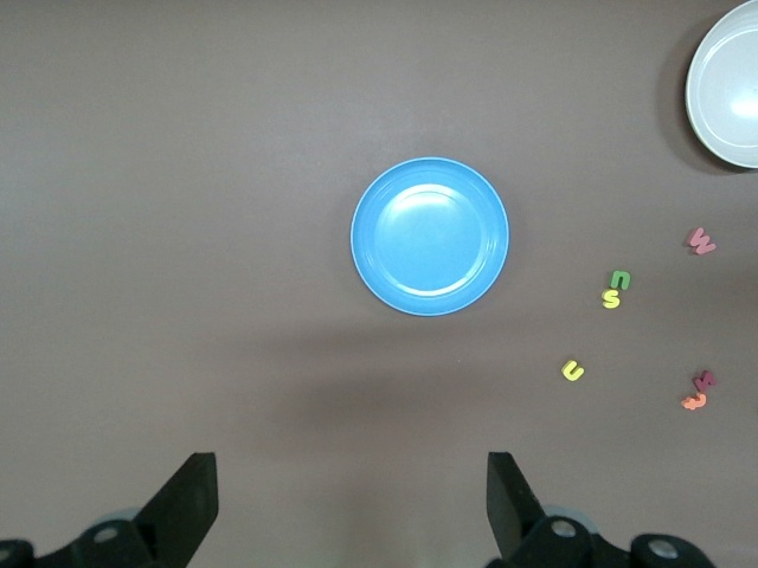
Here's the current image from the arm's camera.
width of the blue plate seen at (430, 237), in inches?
7.8 in
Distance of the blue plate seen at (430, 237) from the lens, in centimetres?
59.1 cm
